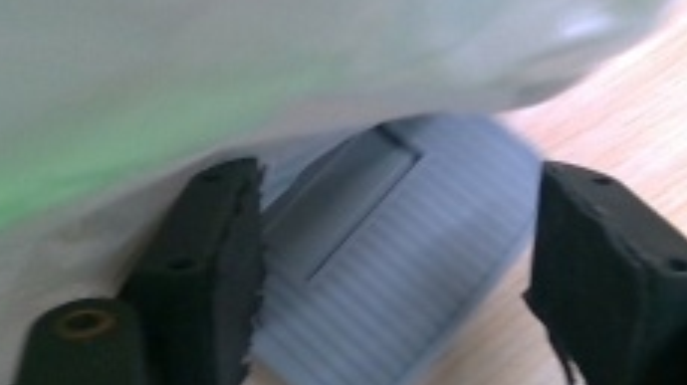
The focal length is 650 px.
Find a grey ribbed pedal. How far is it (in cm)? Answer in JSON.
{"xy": [395, 228], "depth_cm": 13.5}
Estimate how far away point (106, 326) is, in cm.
6.9
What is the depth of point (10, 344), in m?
0.12
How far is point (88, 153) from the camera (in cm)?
13.1
